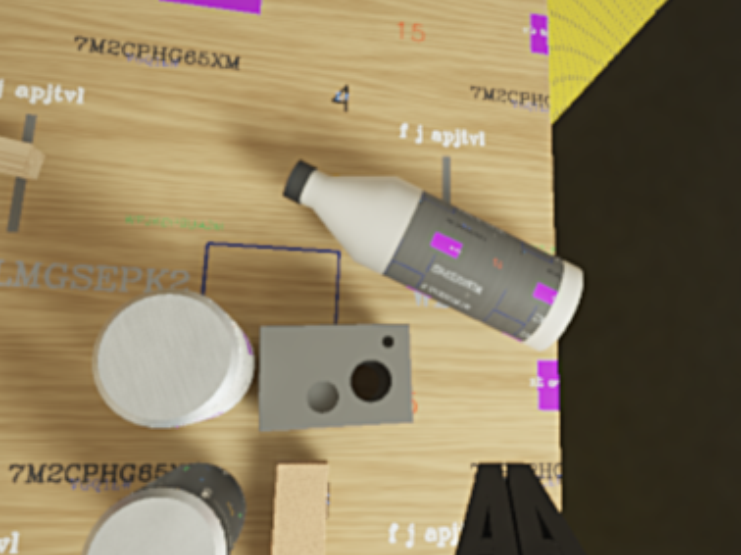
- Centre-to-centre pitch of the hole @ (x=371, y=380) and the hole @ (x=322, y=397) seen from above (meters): 0.03 m
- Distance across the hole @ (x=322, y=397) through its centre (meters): 0.02 m
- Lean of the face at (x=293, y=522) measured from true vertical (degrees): 90°
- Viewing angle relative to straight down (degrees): 13°
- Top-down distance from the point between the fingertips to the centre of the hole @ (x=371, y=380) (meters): 0.03 m
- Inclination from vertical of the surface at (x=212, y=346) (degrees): 90°
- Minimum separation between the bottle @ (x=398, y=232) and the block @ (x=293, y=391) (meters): 0.03 m
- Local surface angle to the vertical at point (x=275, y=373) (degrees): 90°
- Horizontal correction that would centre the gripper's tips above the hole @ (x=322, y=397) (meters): 0.03 m
